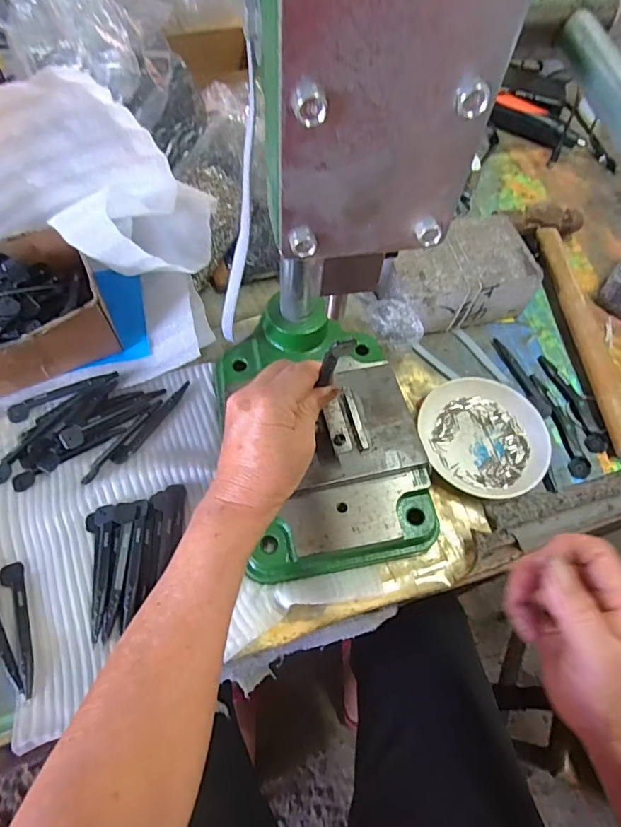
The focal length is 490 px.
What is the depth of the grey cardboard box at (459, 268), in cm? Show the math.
Endpoints: (414, 310), (525, 243)
True span ~ 13.8 cm
Span in the image = sqrt((525 - 414)**2 + (310 - 243)**2) = 130 px
Distance = focal length * true span / span in the image = 490 * 13.8 / 130 = 52.0 cm
